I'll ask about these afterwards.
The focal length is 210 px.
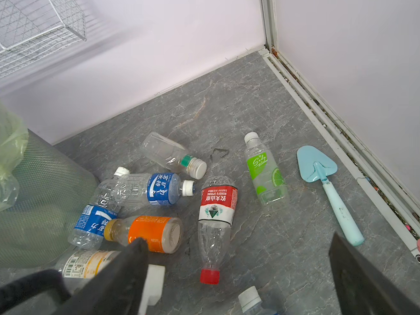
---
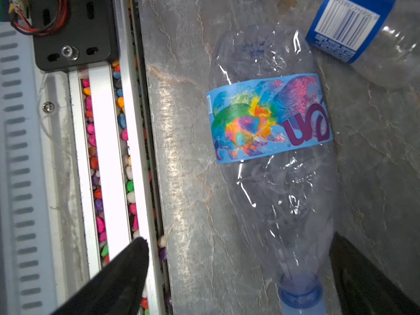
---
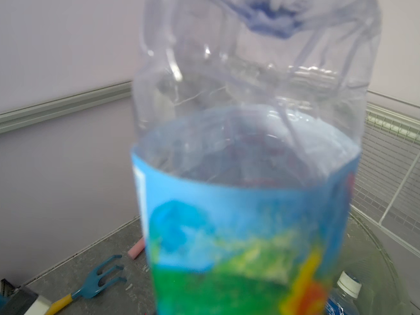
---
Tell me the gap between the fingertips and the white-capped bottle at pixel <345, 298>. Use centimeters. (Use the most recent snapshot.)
35.5 cm
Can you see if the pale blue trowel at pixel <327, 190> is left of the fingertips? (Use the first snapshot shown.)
no
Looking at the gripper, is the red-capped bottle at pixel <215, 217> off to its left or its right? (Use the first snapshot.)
left
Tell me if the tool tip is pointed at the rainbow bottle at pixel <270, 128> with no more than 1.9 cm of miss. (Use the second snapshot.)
no
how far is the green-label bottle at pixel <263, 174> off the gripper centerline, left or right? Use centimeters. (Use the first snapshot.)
right by 5.1 cm
